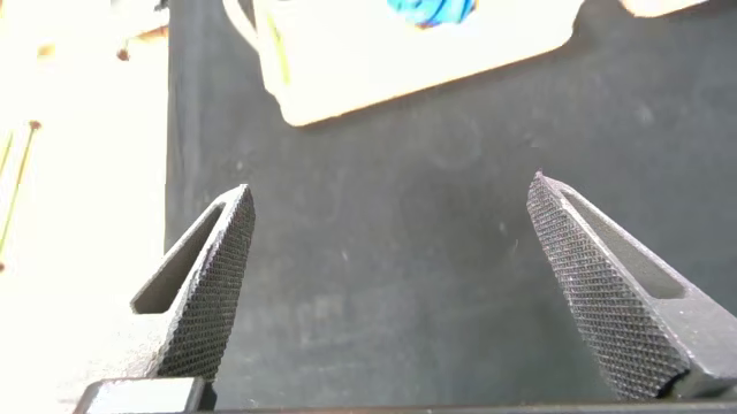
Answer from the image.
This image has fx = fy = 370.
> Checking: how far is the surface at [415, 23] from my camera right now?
50.0 centimetres.
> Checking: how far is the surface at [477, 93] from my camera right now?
47.1 centimetres.
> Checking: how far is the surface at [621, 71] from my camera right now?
45.1 centimetres.
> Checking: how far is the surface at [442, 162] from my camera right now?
43.5 centimetres.
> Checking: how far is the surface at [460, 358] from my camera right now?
34.6 centimetres.
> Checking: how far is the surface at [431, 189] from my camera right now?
42.3 centimetres.
